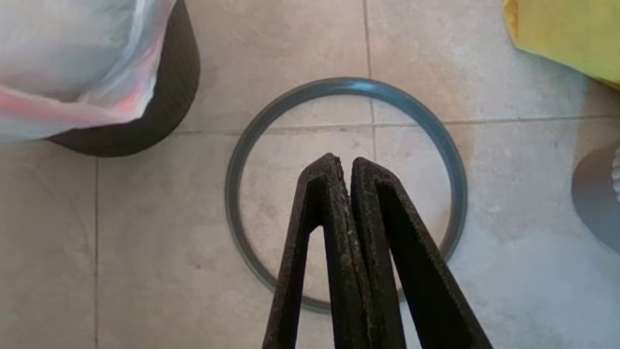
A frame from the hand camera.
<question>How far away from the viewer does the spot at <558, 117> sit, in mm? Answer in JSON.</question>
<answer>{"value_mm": 657}</answer>
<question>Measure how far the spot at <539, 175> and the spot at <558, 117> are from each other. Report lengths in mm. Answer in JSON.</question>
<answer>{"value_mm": 67}</answer>
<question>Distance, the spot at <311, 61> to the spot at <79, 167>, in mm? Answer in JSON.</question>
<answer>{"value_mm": 277}</answer>
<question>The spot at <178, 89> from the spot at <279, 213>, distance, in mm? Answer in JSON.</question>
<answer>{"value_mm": 166}</answer>
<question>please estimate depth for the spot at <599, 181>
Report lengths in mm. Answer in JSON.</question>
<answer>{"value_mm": 584}</answer>
